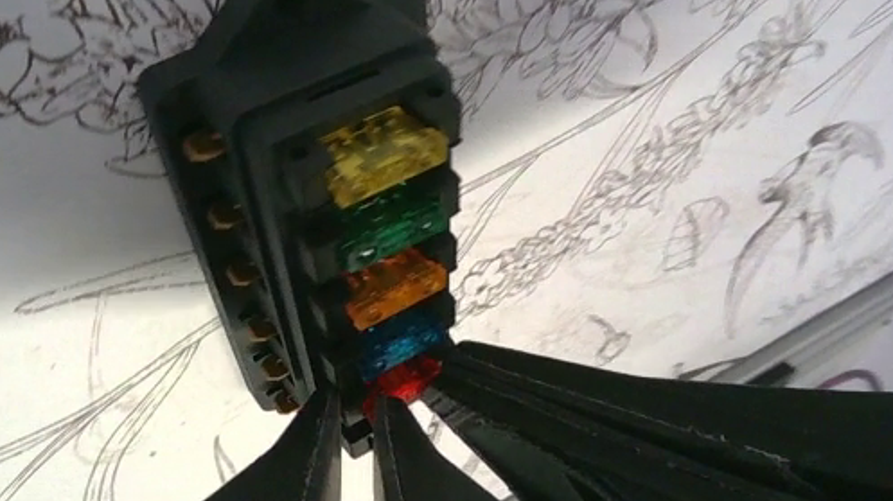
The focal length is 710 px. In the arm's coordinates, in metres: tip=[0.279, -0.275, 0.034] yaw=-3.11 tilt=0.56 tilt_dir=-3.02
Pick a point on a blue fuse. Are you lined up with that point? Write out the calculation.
Blue fuse: at (392, 342)
Spot straight below the gripper: (334, 406)
Error right in the image ≈ 0.011 m
Error up in the image ≈ 0.021 m
Image right, in the arm's axes = (cos(yaw), sin(yaw)) = (cos(-3.11), sin(-3.11)) = (-1.000, -0.032)
Image up, in the arm's axes = (-sin(yaw), cos(yaw)) = (0.032, -1.000)
Move = error right · image right + error up · image up = 0.011 · (-1.000, -0.032) + 0.021 · (0.032, -1.000) = (-0.010, -0.021) m
New position = tip + move = (0.279, -0.275) + (-0.010, -0.021) = (0.269, -0.296) m
Distance to move = √((-0.010)² + (-0.021)²) = 0.023 m
Lined up (within 0.02 m)? 0.023 ≥ 0.02, so no
